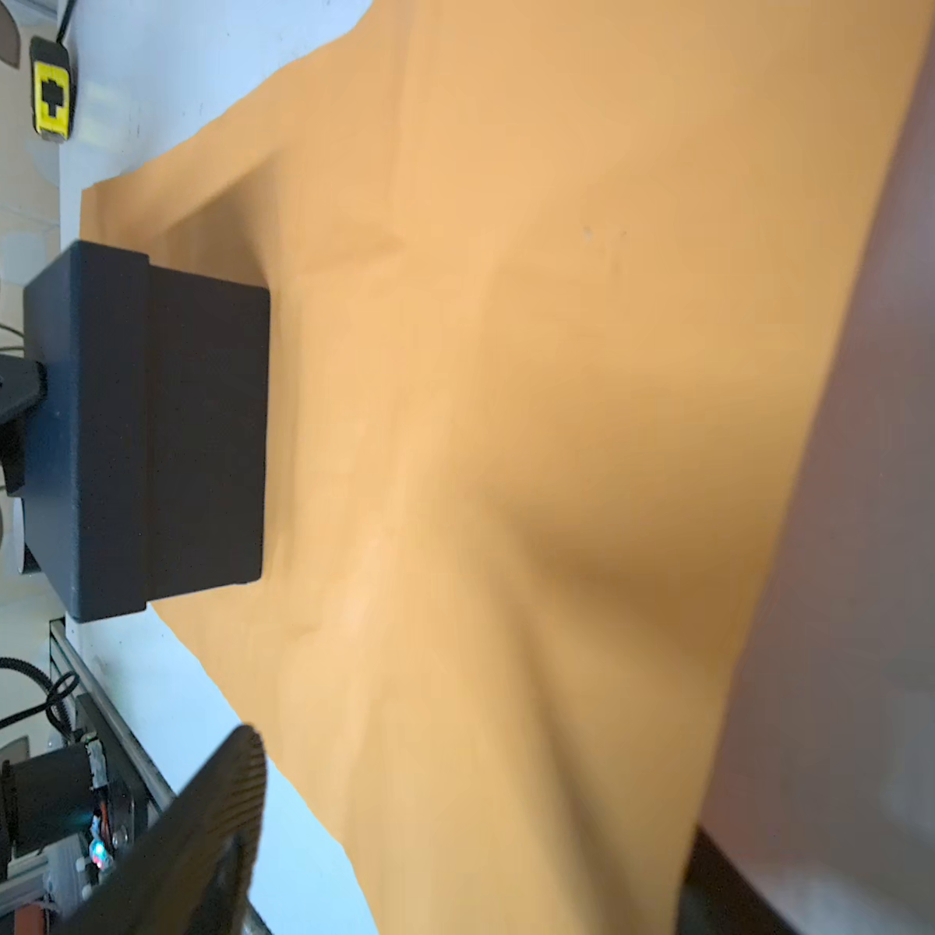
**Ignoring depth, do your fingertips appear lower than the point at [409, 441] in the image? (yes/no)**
Yes.

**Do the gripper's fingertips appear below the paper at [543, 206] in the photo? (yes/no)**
Yes.

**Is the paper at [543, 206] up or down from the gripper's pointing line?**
Shift up.

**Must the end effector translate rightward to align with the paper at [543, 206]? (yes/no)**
Yes.

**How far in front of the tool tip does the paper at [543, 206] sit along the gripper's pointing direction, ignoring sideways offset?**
Around 6.4 centimeters to go.

